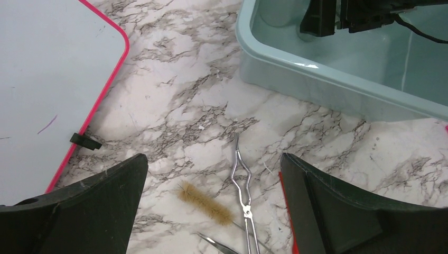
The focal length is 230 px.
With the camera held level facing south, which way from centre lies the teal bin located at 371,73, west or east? west
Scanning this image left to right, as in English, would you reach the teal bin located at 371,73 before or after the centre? after
